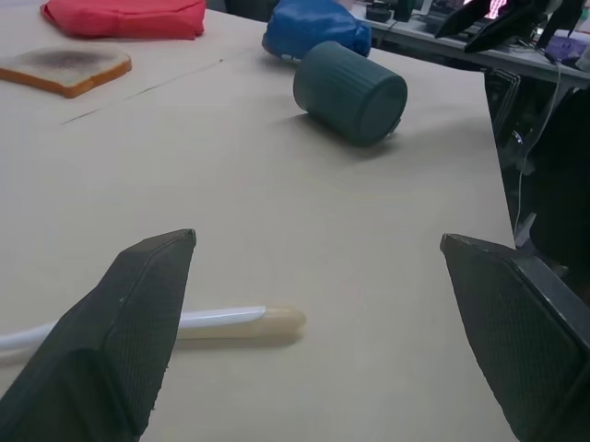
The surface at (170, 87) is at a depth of 16.0in.
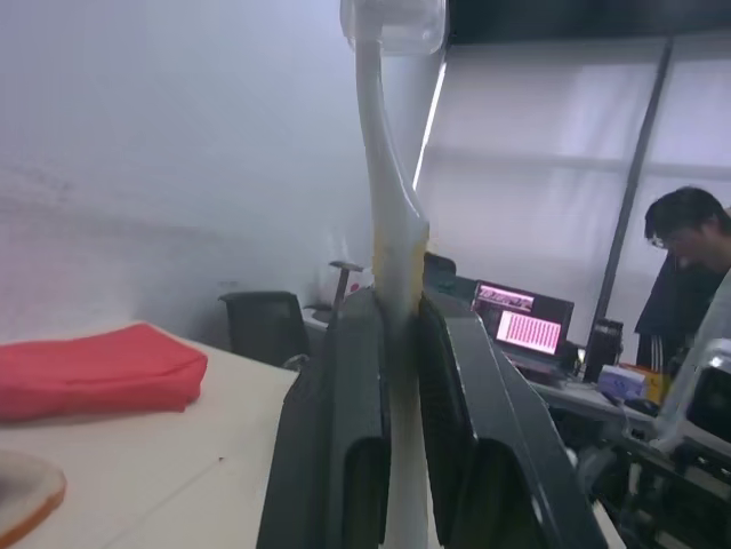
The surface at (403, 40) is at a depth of 4.3in.
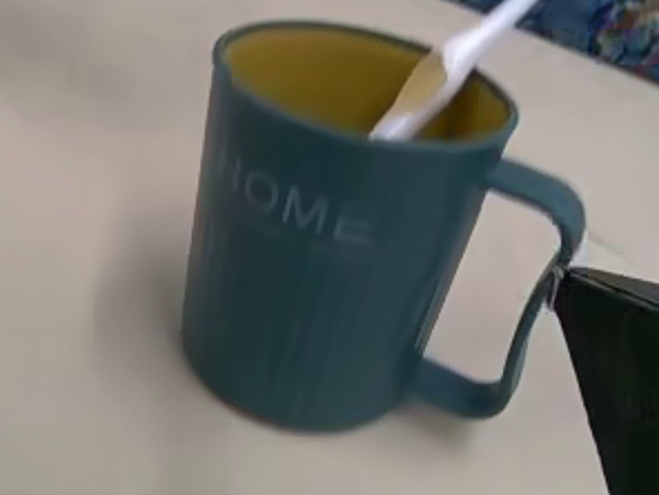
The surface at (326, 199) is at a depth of 8.4in.
